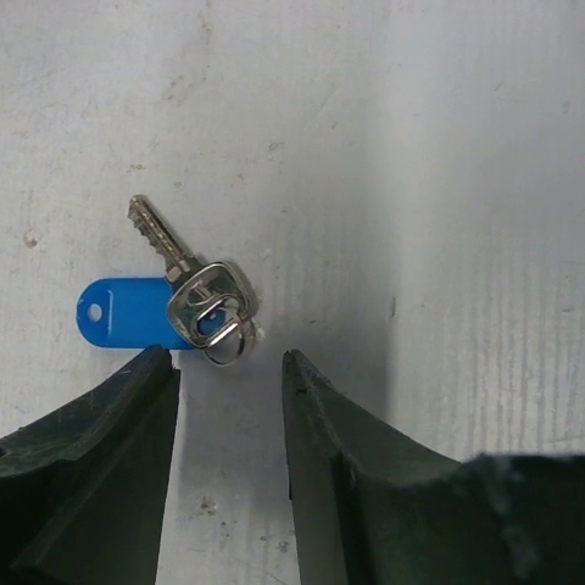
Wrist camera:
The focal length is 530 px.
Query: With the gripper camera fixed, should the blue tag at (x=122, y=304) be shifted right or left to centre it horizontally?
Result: Right.
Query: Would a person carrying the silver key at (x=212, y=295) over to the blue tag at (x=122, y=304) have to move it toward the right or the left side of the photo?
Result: Left.
